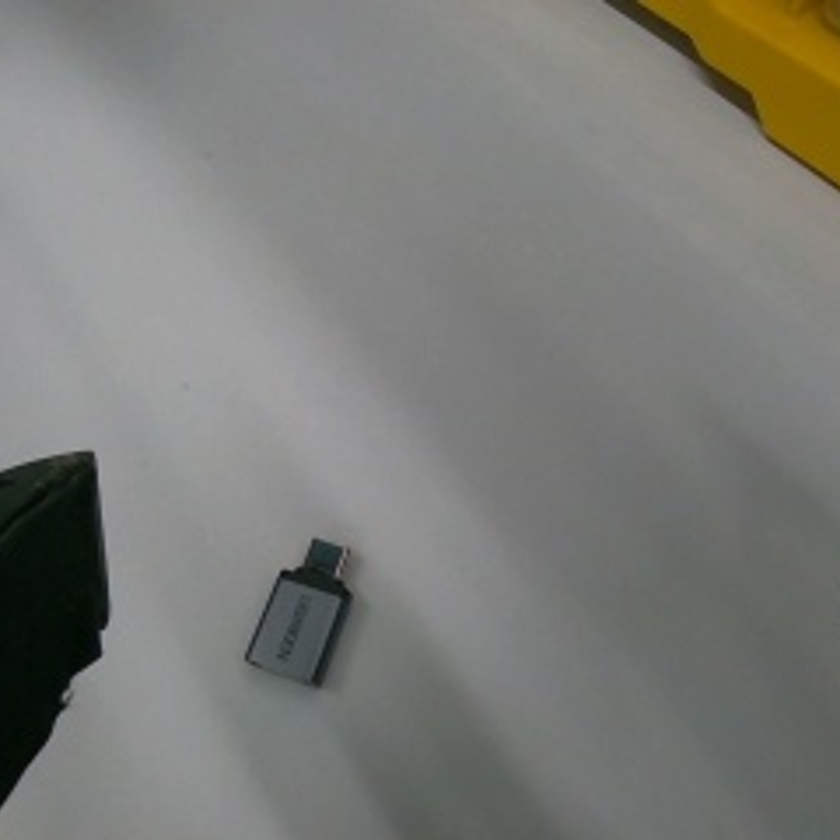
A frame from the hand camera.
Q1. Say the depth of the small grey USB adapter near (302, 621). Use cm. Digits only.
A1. 14.2

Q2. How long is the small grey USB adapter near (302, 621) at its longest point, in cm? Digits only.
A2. 2.6

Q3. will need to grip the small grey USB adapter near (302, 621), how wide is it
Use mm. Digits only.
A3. 15

